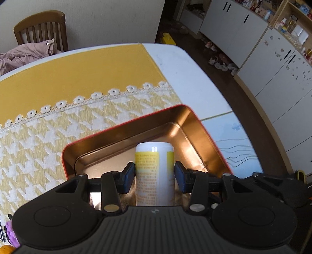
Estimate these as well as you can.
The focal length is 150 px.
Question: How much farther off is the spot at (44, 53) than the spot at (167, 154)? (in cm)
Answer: about 35.3 cm

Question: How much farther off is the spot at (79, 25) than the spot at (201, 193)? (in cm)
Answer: about 62.6 cm

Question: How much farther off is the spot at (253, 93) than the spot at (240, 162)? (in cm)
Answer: about 124.9 cm

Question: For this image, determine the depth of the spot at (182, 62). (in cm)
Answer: about 36.8 cm

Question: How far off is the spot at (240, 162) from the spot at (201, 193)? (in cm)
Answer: about 24.2 cm

